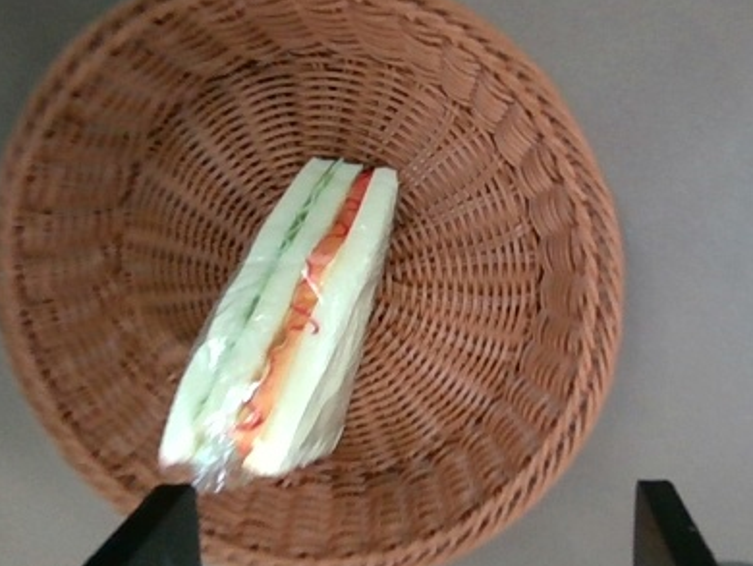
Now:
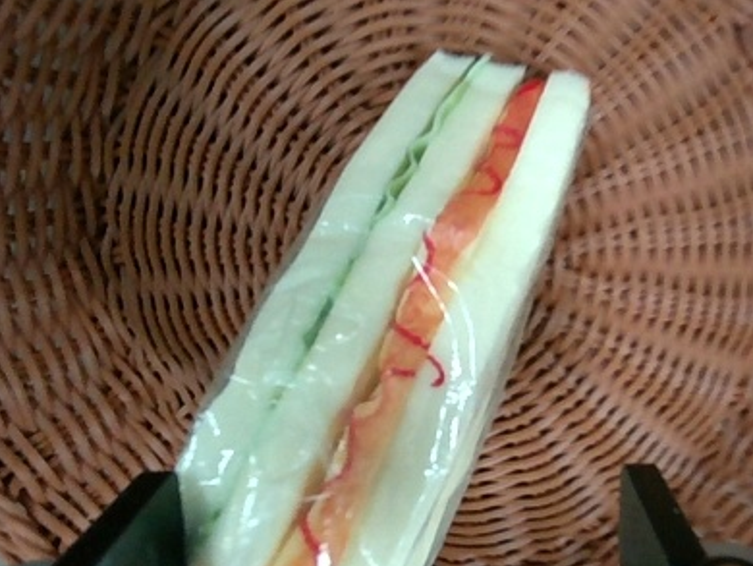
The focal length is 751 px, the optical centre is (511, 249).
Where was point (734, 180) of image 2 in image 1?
[493, 226]
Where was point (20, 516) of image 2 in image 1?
[73, 436]
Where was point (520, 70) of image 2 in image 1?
[360, 166]
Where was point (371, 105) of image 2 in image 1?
[277, 187]
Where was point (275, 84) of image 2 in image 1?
[220, 176]
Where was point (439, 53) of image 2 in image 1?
[314, 157]
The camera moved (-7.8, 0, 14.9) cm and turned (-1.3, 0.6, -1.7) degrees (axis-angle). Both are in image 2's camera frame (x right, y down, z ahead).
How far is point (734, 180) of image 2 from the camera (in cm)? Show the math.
Same point in image 1: (493, 226)
Lens distortion: small
Without the rotation = (493, 226) rotated by (1.3, -0.6, 1.7) degrees = (486, 208)
Parallax in x = 486 - 734 = -248 px
Pixels from centre = 486 - 511 = -25 px
Depth = (focal length × move right - pixels from centre × move ahead) / parallax = (751 × (-7.8) - (-25) × 14.9) / (-248) = (-5857.8 - (-372.5)) / (-248) = -5485.3 / (-248) = 22.1 cm
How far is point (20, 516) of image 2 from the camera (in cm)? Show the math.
Same point in image 1: (73, 436)
Lens distortion: small
Without the rotation = (73, 436) rotated by (1.3, -0.6, 1.7) degrees = (60, 406)
Parallax in y = 406 - 516 = -110 px
Pixels from centre = 406 - 249 = 157 px
Depth = (focal length × move down - pixels from centre × move ahead) / parallax = (751 × 0 - 157 × 14.9) / (-110) = (0 - 2339.3) / (-110) = -2339.3 / (-110) = 21.3 cm
